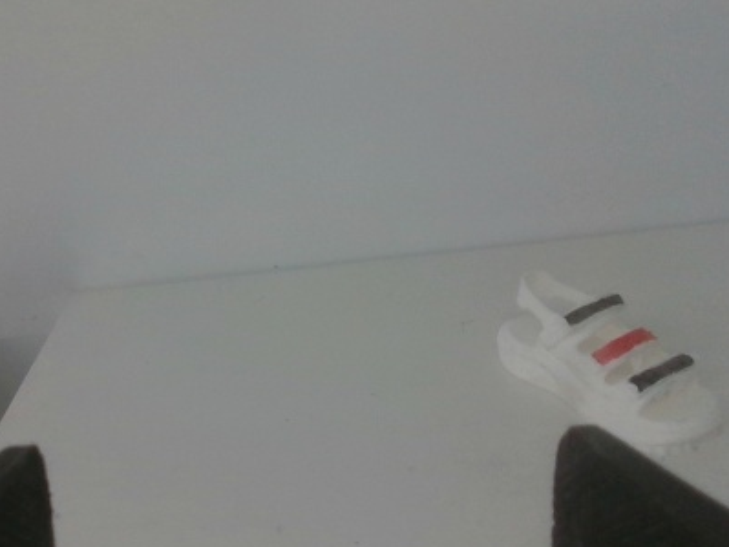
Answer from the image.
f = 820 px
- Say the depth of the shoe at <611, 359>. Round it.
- 17 inches from the camera.
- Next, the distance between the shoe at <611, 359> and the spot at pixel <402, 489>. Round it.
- Around 5 inches, point to point.
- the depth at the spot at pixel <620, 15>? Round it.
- About 24 inches from the camera.
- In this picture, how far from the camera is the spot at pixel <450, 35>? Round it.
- Its depth is about 24 inches.
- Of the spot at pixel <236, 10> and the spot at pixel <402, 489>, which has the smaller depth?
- It looks like the spot at pixel <402, 489> is nearer.
